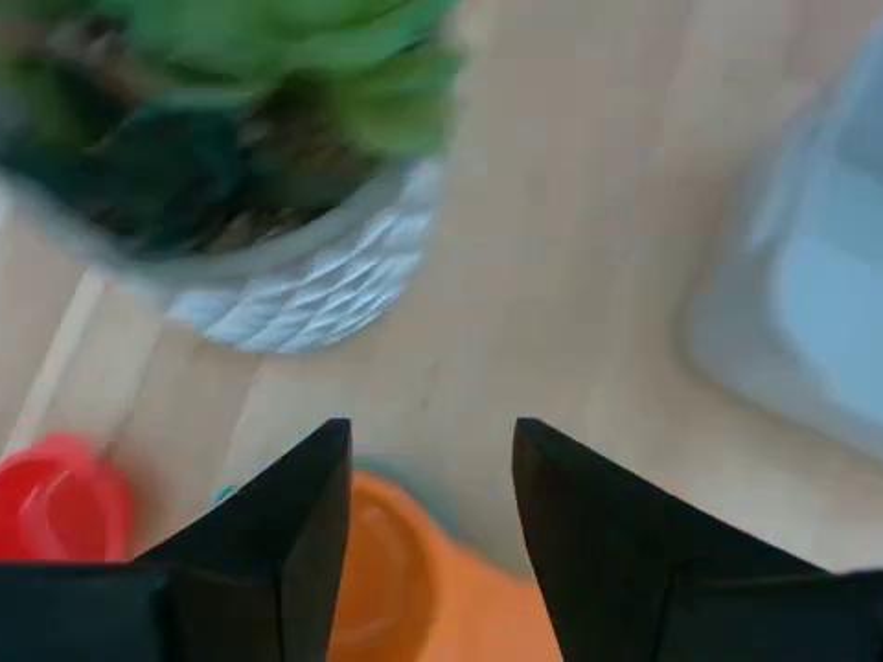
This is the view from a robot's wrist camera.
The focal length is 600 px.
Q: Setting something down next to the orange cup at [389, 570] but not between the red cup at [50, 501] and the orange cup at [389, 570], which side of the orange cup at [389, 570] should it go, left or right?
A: right
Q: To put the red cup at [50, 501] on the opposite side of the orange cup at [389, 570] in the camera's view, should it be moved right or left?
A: right
